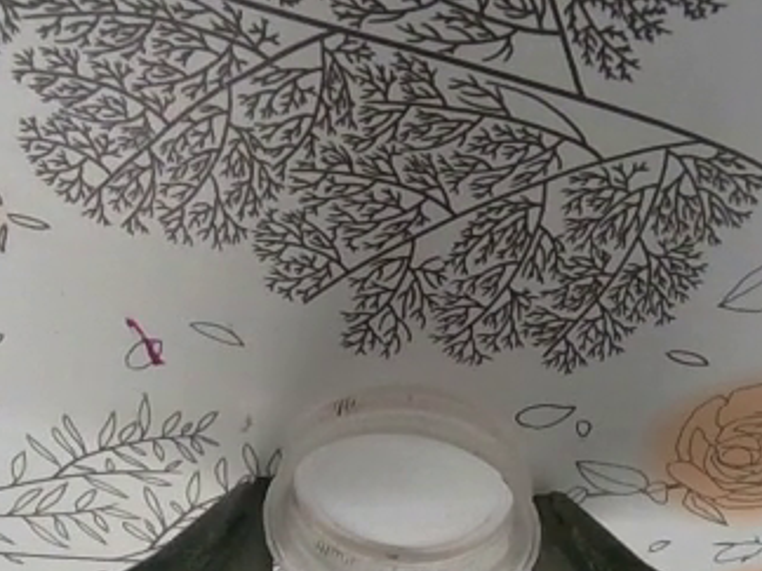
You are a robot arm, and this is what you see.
How far is the whitish cap near (403, 508) from where the picture was taken? Roughly is fine. Around 6in.
